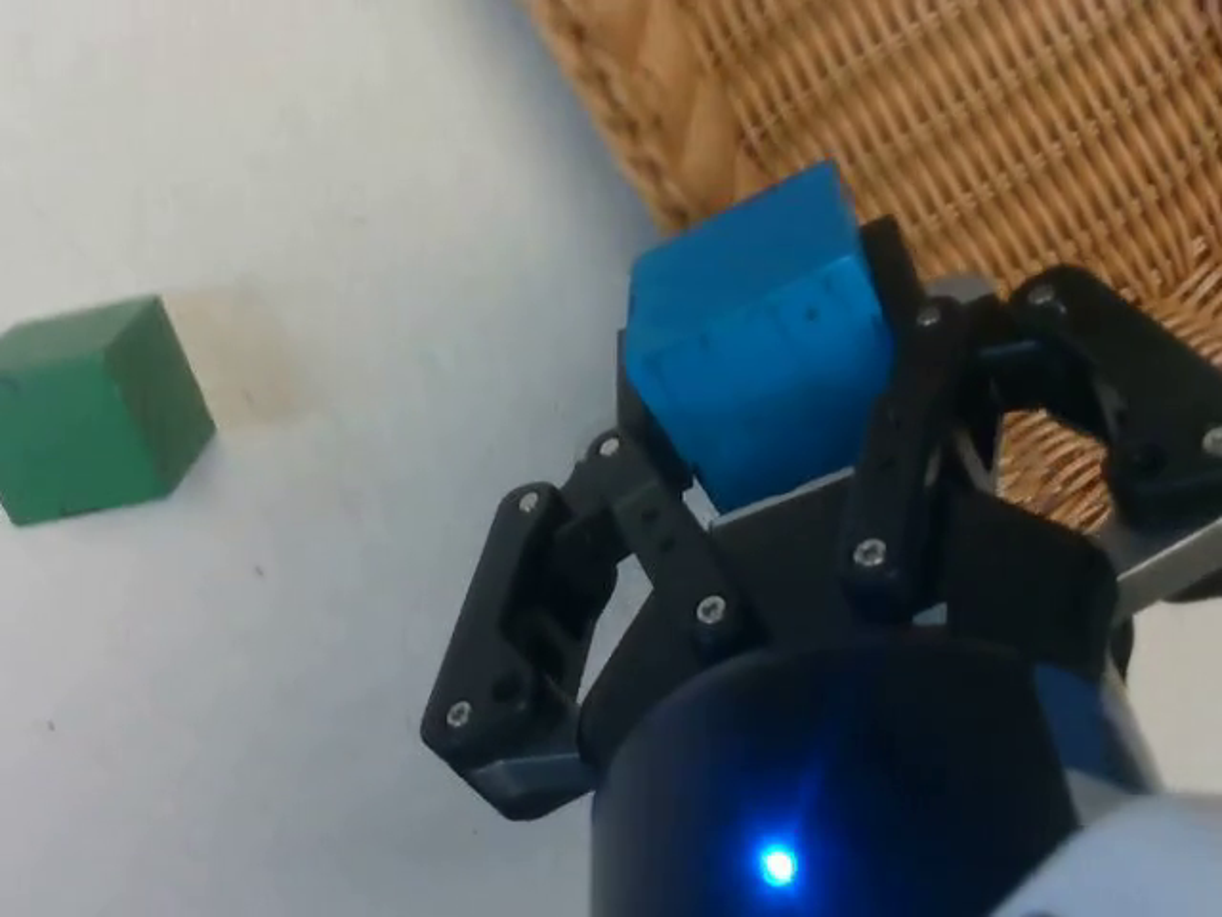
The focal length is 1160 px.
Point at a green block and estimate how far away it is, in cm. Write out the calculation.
Position in the image: (107, 425)
Edge pixels: (77, 313), (116, 506)
Apparent span = √((116 − 77)² + (506 − 313)²) = 197 px
Physical span ≈ 6.3 cm
Depth = focal length × physical span ÷ apparent span = 1160 × 6.3 ÷ 197 = 37.1 cm
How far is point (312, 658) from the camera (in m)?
0.440
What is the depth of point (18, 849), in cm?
48.4
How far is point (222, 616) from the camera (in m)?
0.430
